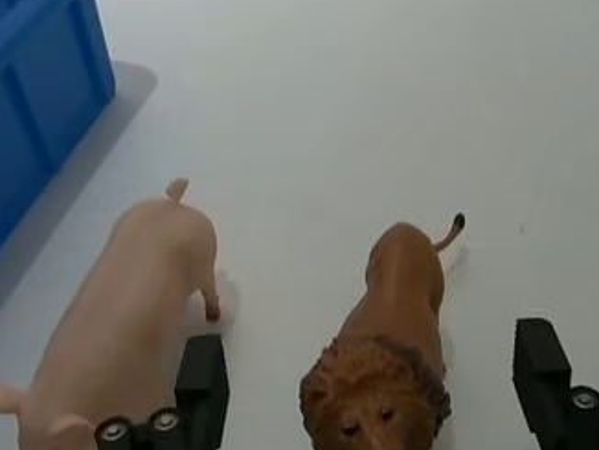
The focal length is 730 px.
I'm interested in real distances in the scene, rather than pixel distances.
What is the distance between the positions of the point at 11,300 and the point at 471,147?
7.28 inches

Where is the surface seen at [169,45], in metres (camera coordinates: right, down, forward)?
(-0.065, -0.091, 0.362)

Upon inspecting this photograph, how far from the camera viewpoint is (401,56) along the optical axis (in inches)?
13.56

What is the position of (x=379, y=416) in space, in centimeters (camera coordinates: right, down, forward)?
(1.8, 4.3, 16.6)

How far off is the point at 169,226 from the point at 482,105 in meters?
0.165

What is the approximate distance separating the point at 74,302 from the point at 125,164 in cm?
11.1

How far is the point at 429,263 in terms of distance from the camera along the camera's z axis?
19.0cm

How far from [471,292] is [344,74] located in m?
0.135

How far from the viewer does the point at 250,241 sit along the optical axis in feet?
0.894

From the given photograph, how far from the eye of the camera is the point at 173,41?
1.192ft

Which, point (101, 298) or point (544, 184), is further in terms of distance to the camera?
point (544, 184)

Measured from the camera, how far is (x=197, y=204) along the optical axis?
28.7 cm

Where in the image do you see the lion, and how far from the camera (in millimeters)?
(388, 338), 167 millimeters

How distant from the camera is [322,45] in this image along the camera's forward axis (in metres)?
0.354

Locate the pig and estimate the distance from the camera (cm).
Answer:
(124,338), 19.5 cm

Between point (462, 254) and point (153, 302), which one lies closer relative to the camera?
point (153, 302)

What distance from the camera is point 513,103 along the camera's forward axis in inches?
12.42

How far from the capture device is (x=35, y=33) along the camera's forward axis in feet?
0.849

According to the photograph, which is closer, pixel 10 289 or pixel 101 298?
pixel 101 298
